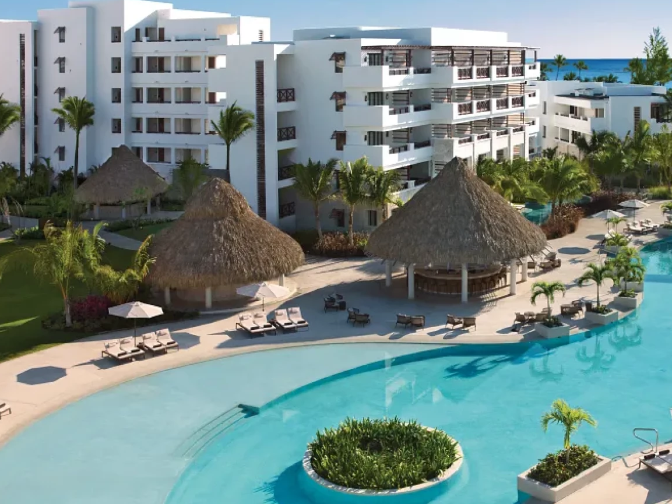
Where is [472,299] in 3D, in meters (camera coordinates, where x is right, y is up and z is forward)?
(5.22, -1.82, 35.45)

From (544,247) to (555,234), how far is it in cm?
1174

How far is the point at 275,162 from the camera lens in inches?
1871

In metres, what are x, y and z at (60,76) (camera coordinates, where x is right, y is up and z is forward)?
(-17.00, 10.88, 60.91)

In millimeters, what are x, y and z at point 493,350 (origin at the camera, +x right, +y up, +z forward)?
(5177, -3238, 30360)

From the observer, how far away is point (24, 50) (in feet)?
204

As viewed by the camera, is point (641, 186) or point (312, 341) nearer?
point (312, 341)

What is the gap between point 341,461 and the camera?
21289mm

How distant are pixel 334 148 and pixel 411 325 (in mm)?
18483

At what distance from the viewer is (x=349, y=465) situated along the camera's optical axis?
69.1ft

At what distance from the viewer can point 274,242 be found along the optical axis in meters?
35.5

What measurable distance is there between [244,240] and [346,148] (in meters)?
14.2

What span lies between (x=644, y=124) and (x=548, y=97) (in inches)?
593

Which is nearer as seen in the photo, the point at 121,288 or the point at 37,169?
the point at 121,288

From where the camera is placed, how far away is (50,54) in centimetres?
6154

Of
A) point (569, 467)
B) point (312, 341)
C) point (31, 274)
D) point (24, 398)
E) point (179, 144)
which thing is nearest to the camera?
point (569, 467)

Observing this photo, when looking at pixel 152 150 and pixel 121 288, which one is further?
pixel 152 150

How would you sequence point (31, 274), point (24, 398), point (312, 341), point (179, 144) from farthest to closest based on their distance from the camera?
point (179, 144) → point (31, 274) → point (312, 341) → point (24, 398)

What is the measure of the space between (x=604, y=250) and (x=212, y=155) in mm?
20429

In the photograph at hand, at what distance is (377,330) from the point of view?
31.7m

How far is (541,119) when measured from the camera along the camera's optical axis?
3056 inches

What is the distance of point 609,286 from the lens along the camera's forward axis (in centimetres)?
3732

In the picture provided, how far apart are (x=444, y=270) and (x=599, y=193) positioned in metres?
23.1
